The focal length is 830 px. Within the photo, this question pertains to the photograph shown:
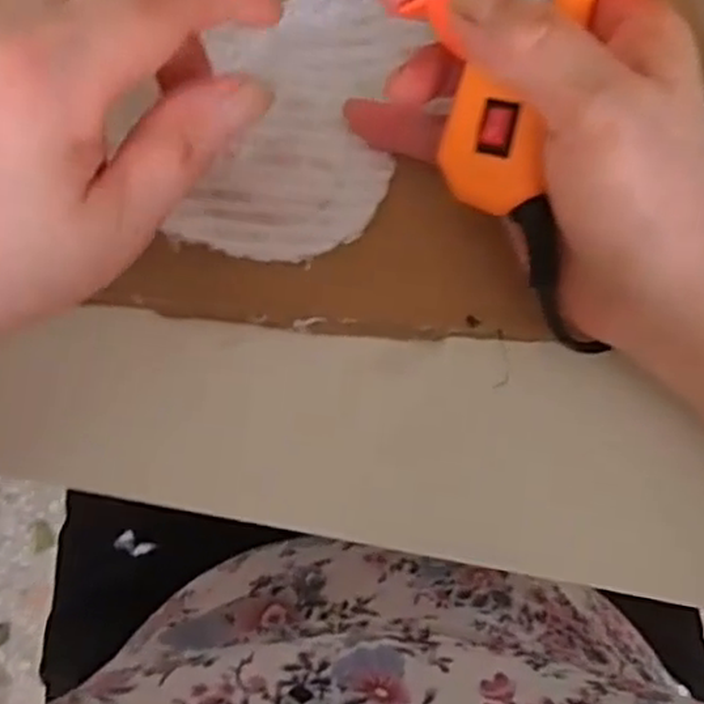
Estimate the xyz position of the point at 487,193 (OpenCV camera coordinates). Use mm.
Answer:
(40, -47, 245)

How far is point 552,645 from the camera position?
325 millimetres

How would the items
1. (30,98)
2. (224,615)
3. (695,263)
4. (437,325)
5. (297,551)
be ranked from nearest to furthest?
(30,98), (695,263), (437,325), (224,615), (297,551)

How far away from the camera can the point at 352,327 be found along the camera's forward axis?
0.937 feet

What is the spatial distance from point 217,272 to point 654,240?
14.1 cm

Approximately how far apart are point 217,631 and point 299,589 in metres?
0.036

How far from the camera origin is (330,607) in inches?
12.81

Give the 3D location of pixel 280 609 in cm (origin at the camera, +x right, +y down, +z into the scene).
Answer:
(-2.8, 10.1, 32.4)

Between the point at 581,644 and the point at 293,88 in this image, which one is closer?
the point at 293,88

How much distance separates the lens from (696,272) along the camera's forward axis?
0.215m

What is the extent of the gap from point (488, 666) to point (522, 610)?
0.091 metres

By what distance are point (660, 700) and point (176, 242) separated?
206mm

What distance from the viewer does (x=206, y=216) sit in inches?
11.04

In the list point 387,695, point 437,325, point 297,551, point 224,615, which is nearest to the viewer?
point 387,695

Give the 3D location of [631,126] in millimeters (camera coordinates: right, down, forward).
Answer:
(68, -55, 203)

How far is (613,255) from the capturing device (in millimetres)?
219

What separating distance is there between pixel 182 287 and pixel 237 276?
0.062 ft

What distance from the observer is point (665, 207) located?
0.686ft

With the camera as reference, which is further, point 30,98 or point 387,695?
point 387,695

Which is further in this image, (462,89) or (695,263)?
(462,89)

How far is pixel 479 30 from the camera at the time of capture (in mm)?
223

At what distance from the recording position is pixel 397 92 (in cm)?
25.4

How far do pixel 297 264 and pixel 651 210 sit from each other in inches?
4.68
